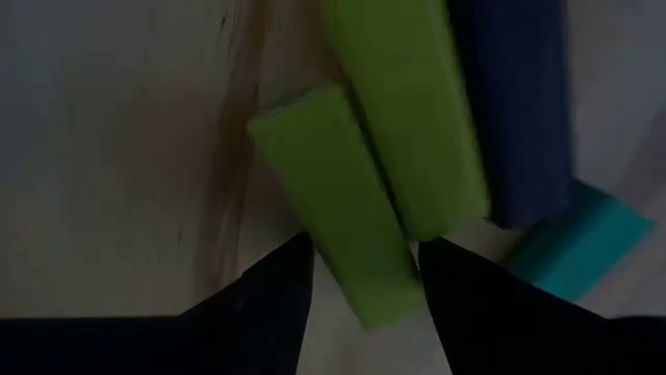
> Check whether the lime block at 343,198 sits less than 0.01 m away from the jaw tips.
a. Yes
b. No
b
